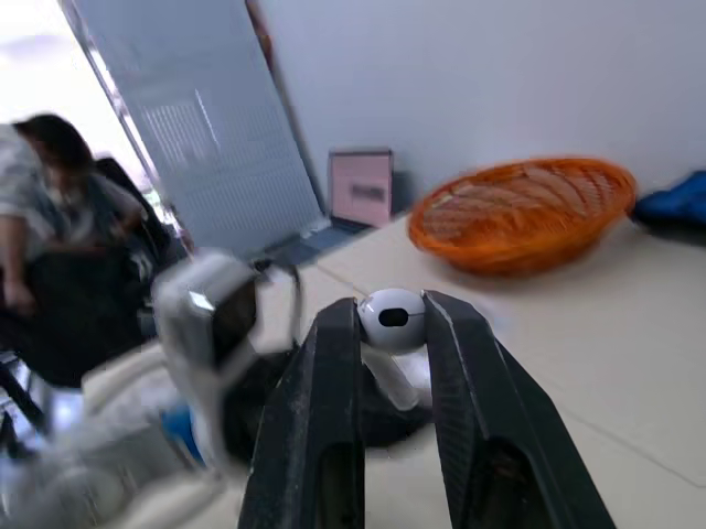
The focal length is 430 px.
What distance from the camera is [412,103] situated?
87.7 cm

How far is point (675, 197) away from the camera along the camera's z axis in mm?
468

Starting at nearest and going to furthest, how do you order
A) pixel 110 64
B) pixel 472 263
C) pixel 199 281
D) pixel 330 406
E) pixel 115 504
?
pixel 330 406
pixel 199 281
pixel 115 504
pixel 472 263
pixel 110 64

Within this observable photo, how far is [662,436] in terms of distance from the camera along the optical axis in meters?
0.299

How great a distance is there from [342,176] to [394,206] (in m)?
0.205

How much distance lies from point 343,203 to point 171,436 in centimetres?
93.7

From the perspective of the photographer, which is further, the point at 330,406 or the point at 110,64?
the point at 110,64

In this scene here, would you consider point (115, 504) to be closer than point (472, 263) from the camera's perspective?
Yes

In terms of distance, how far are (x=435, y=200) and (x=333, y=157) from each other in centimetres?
58.2

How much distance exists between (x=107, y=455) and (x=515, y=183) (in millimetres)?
589

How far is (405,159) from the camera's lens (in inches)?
38.30

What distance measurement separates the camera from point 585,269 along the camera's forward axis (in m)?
0.485

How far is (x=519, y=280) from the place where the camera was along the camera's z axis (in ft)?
1.651

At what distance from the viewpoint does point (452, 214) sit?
25.09 inches

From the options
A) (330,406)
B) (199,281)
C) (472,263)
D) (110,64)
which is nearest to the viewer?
(330,406)

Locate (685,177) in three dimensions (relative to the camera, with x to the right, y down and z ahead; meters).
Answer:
(0.391, -0.107, 0.508)

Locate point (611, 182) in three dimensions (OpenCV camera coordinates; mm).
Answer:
(310, -103, 519)

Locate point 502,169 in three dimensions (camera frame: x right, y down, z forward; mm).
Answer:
(217, -146, 637)

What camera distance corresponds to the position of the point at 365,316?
9.5cm

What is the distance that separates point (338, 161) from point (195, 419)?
99.7 cm

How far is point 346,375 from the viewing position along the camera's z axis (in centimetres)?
6.9

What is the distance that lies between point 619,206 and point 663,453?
0.262m
